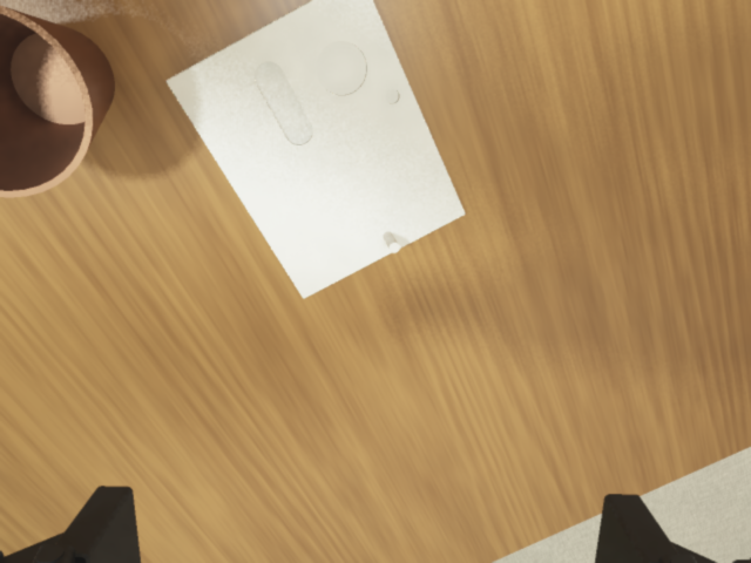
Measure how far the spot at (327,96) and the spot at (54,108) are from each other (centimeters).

15.9

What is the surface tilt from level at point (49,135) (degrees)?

83

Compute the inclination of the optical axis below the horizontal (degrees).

63

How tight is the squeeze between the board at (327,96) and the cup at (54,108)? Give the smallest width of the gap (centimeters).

2.8

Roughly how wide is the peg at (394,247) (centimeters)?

0.7

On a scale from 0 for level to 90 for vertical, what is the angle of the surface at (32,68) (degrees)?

0

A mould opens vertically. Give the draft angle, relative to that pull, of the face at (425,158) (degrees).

90

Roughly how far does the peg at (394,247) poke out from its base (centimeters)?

2.2

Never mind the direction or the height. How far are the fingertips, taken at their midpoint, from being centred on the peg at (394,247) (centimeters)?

6.7

